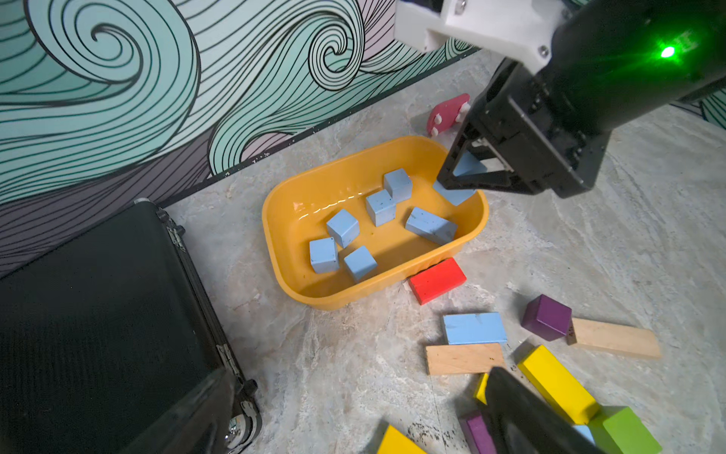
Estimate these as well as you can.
### If the end effector travels 10cm straight along where it's pointed, does it stop short of the blue cube located at (344, 227)?
1: Yes
2: No
1: Yes

### If the end effector travels 50cm straight along where it's pointed, does it stop short of the blue brick located at (323, 249)?
1: No
2: Yes
1: No

### If the end effector travels 30cm straight along where it's pointed, does it stop short of the purple cube located at (548, 316)?
1: Yes
2: No
2: No

### In this picture, the purple cube located at (548, 316) is left of the gripper or right?
1: left
2: right
2: right

### Is the gripper pointing at the blue brick located at (323, 249) tightly enough, meaning within 3.5cm?
1: Yes
2: No
2: No

